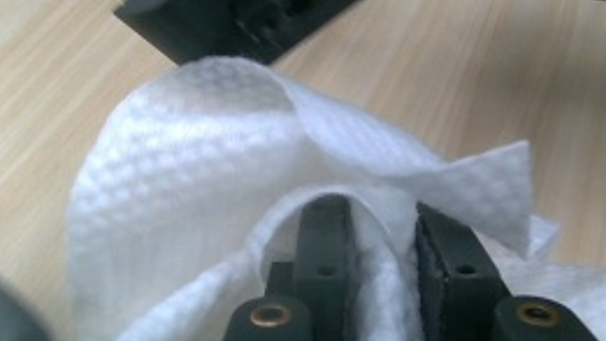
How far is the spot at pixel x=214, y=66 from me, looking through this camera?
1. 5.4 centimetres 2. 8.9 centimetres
2.
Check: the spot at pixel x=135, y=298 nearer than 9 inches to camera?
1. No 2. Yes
2.
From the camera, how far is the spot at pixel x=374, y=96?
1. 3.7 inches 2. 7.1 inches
2.
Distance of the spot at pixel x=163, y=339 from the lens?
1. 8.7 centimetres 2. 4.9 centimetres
1.
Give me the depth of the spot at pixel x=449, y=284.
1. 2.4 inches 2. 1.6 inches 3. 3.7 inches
1.
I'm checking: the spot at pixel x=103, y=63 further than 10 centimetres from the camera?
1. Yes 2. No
1.
